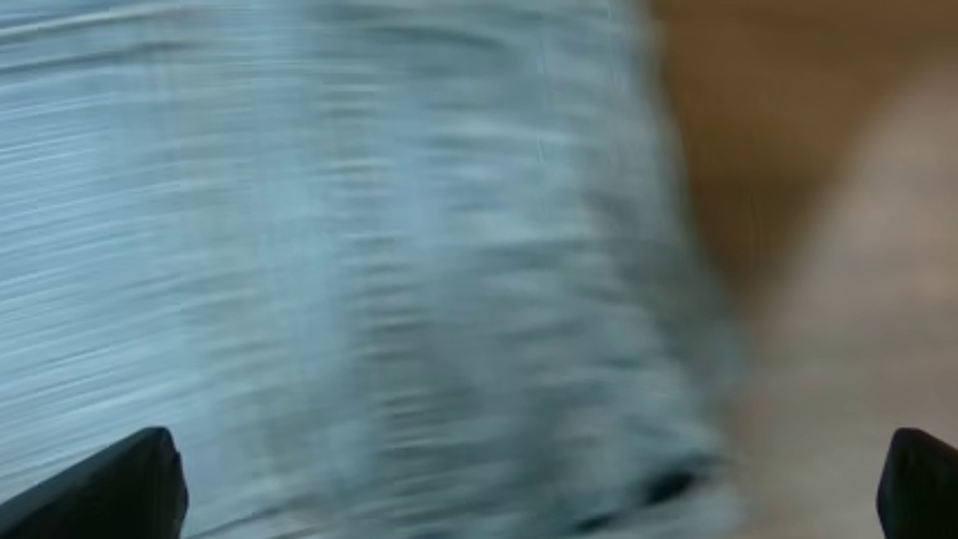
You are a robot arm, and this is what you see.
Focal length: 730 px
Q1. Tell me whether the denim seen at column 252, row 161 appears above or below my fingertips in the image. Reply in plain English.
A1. The denim seen at column 252, row 161 appears above the fingertips in the image.

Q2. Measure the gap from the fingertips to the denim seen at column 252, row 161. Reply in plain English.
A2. Looks like 13.9 cm.

